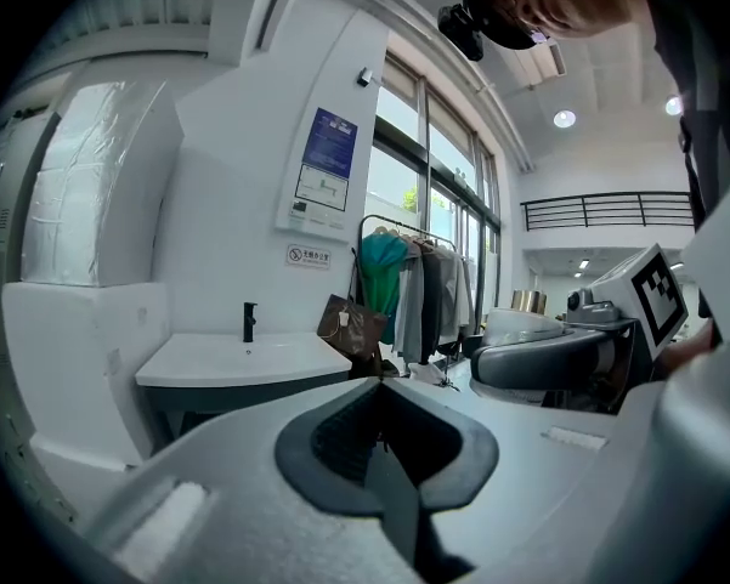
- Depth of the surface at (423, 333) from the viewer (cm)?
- The depth is 119.2 centimeters.
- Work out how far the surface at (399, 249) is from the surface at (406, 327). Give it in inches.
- My estimate is 18.5 inches.
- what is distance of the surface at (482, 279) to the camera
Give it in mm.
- Maybe 2830 millimeters.
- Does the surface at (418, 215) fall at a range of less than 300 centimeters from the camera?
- yes
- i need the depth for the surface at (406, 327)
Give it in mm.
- Roughly 1034 millimeters.
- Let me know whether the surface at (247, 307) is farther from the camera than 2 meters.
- no
